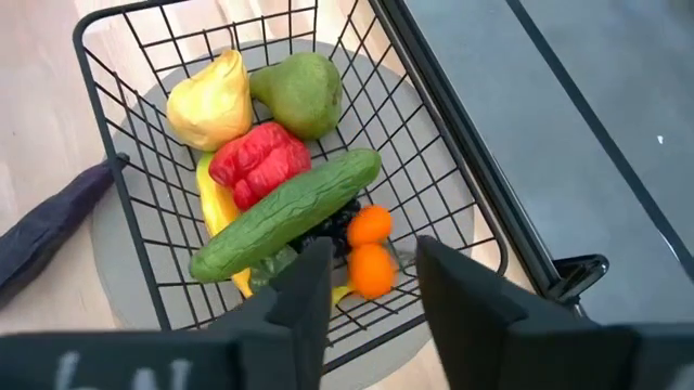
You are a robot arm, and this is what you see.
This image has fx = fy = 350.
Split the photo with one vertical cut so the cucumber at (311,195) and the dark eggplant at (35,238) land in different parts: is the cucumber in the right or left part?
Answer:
Right.
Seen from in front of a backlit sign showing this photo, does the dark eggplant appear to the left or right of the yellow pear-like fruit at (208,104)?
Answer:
Left.
